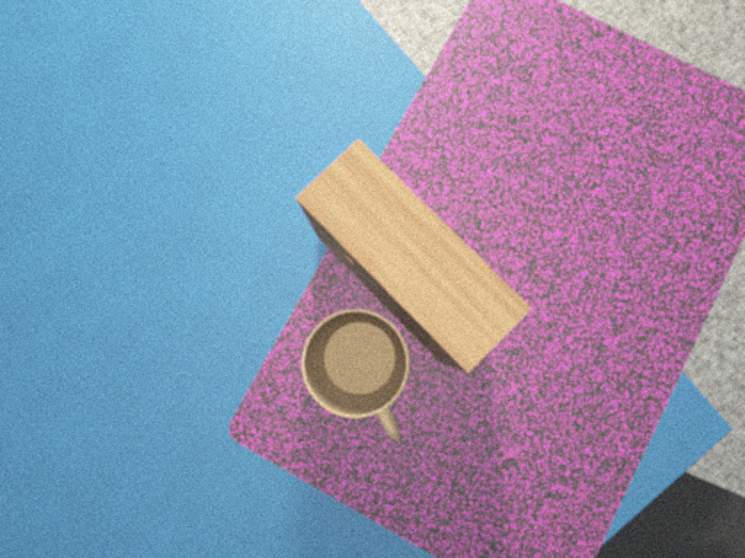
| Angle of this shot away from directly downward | 7 deg |
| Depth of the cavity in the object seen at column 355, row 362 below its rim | 11 cm |
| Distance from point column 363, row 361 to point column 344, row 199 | 21 cm |
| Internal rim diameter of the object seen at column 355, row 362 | 9 cm |
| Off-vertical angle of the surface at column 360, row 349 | 90 deg |
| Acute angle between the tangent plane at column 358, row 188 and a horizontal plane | 0 deg |
